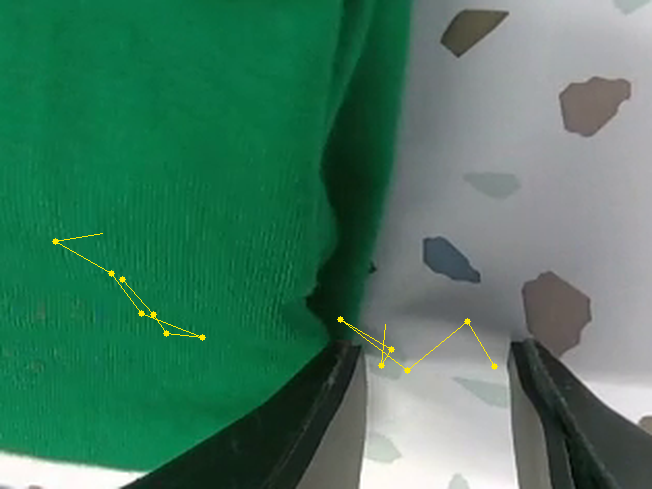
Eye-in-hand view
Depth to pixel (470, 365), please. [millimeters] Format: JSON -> {"result_mm": 152}
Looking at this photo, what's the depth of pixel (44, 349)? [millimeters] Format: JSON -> {"result_mm": 152}
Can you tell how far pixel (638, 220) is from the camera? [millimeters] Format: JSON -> {"result_mm": 123}
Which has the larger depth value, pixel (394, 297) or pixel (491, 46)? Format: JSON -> {"result": "pixel (394, 297)"}
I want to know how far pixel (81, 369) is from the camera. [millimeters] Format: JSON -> {"result_mm": 153}
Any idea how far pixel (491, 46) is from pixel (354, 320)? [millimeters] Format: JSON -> {"result_mm": 55}
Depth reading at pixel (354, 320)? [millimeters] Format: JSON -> {"result_mm": 145}
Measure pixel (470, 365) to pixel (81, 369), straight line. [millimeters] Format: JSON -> {"result_mm": 70}
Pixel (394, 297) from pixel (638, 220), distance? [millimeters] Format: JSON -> {"result_mm": 45}
